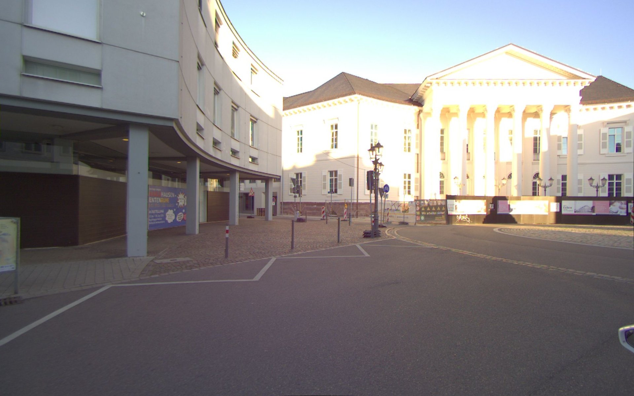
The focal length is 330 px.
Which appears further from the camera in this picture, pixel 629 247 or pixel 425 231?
pixel 425 231

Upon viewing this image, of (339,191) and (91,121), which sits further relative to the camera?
(339,191)

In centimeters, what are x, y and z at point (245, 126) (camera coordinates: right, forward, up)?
(-500, 2209, 483)

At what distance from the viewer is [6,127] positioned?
931 cm

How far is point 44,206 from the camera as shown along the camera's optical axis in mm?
9862

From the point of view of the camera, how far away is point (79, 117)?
8.38 metres

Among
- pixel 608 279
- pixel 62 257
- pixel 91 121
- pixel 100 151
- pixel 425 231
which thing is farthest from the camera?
pixel 425 231

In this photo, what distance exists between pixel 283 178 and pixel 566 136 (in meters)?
33.1

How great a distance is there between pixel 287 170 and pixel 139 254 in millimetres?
33699

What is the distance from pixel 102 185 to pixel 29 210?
2.58 meters

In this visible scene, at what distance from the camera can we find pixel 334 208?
123ft

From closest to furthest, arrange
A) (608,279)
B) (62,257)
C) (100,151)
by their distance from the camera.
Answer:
(608,279), (62,257), (100,151)

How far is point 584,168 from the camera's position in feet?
128

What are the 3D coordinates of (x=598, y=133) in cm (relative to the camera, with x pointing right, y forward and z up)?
(3308, 3854, 763)

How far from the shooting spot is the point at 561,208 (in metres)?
31.2

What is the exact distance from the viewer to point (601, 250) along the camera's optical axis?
10063mm

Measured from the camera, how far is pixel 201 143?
14585 millimetres

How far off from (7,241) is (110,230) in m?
7.89

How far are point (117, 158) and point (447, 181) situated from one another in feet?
115

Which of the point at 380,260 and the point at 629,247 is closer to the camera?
the point at 380,260

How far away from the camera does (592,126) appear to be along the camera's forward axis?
128 feet

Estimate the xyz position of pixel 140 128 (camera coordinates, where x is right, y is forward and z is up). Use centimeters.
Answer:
(-491, 892, 189)

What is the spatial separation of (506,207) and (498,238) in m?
20.6
